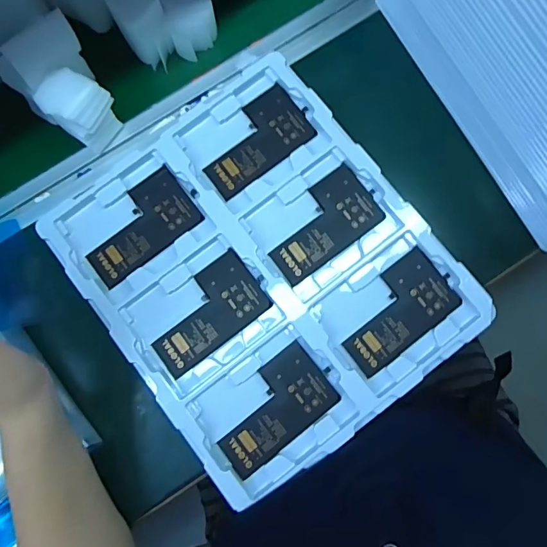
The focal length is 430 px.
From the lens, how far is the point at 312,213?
1.313 feet

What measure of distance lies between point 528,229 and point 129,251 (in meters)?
0.383

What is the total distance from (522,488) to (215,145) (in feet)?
1.158

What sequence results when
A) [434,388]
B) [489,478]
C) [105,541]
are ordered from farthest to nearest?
[434,388]
[105,541]
[489,478]

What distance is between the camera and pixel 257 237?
15.63 inches

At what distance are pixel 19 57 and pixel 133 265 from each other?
200 mm

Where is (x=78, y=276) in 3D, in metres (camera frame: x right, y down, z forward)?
(-0.174, 0.003, 0.387)

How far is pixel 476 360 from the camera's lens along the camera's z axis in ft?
1.855

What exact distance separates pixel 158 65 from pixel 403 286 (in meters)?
0.331

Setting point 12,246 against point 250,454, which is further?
point 12,246

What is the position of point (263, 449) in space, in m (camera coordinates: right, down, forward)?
(-0.008, 0.150, 0.370)

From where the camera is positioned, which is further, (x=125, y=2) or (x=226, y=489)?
(x=125, y=2)

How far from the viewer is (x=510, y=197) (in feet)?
1.400

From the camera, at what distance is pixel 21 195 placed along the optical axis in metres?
0.449

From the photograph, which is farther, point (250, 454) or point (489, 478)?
point (250, 454)

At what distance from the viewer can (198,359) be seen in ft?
1.257

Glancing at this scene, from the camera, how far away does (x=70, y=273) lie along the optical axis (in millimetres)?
386

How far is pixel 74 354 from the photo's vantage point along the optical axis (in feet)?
1.478

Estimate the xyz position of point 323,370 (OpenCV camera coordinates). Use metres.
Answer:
(0.044, 0.085, 0.381)

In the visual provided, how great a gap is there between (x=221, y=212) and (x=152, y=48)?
182 millimetres

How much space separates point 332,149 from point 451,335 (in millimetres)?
198

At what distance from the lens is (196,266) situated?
395 millimetres

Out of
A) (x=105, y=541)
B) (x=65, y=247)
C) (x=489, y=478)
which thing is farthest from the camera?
(x=65, y=247)
